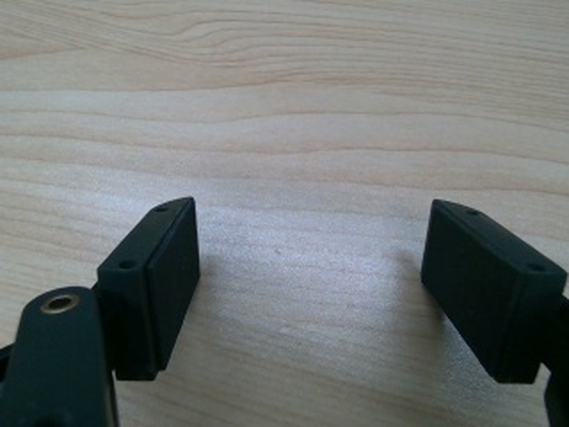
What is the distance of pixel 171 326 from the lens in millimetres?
74

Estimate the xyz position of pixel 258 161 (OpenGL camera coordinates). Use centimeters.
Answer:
(-0.8, 1.7, -12.6)

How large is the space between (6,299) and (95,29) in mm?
112

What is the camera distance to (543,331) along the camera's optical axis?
6.6 centimetres

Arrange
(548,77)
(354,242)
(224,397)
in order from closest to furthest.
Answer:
(224,397)
(354,242)
(548,77)

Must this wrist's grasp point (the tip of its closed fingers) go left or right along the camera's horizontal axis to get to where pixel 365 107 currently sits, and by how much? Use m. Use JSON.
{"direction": "right", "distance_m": 0.021}

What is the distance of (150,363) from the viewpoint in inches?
2.65

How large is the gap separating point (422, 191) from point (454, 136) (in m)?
0.027

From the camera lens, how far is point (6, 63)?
14.6cm

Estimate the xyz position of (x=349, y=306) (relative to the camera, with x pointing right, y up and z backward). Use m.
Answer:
(0.017, -0.025, -0.104)

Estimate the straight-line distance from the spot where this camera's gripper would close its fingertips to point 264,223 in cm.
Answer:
1.4

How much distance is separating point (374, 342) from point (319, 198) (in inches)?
1.76

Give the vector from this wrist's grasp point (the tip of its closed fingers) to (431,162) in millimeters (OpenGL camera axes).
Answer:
(41, 23, -15)

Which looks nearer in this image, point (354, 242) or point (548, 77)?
point (354, 242)

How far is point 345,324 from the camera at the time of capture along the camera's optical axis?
0.333ft

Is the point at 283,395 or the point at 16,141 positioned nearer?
the point at 283,395

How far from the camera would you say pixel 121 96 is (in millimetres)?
138

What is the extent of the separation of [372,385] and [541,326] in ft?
0.142

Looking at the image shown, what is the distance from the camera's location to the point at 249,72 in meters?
0.146

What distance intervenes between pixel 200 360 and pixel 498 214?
0.097m

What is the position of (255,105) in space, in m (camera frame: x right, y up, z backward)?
(-0.010, 0.038, -0.137)

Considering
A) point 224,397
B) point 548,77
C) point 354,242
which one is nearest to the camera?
point 224,397

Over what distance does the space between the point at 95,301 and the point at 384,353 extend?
0.070 meters

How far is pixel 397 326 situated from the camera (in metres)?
0.102

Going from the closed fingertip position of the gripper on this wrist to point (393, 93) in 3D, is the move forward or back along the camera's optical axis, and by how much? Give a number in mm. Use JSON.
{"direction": "forward", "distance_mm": 29}

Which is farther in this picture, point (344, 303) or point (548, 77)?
point (548, 77)

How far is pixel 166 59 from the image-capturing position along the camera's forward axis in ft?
0.485
